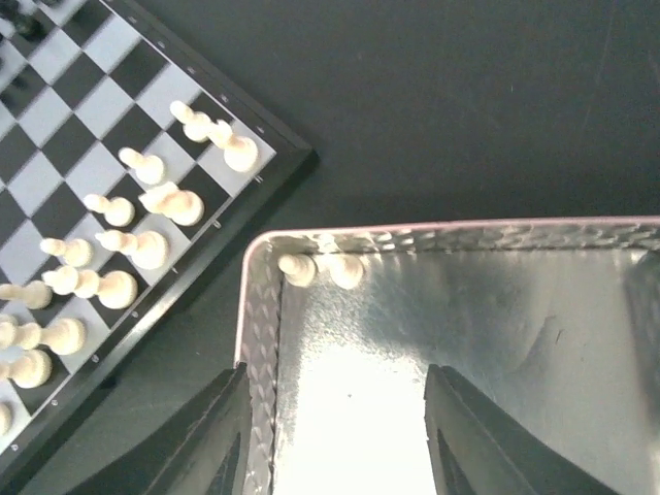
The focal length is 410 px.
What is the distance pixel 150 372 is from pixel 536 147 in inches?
8.99

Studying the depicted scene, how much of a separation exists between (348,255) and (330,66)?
11.2 cm

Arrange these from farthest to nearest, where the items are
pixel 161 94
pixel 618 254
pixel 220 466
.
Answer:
pixel 161 94
pixel 618 254
pixel 220 466

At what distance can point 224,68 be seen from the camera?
0.247m

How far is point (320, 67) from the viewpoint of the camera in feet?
0.756

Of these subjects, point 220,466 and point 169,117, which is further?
point 169,117

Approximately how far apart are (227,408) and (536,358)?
145 millimetres

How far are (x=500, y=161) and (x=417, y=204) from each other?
45 mm

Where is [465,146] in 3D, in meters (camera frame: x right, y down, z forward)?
(0.070, -0.051, 0.200)

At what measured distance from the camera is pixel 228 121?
219 mm

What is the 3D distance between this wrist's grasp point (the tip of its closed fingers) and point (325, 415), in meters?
0.102

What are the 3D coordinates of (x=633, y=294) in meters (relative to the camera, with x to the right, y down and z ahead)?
(0.129, 0.019, 0.167)

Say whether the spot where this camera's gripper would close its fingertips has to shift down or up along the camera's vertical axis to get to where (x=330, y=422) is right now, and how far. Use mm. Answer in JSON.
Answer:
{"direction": "down", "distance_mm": 47}

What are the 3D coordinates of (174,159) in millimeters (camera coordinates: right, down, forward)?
(-83, -49, 222)

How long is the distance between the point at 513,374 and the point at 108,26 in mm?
310

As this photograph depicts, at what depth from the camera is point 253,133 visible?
0.213 metres

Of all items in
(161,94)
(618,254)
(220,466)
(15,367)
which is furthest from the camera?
(161,94)

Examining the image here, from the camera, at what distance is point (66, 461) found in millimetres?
218

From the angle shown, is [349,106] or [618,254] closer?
[618,254]

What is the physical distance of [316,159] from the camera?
214 millimetres

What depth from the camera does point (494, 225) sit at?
0.483 feet

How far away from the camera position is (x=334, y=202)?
21.1cm

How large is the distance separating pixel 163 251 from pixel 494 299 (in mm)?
163

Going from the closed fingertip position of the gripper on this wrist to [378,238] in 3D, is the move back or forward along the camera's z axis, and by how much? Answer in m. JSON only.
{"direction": "forward", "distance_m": 0.074}

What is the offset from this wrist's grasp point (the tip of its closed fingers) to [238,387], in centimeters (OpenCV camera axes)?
(-2.1, -0.4, -1.2)

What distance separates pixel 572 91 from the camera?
0.193 meters
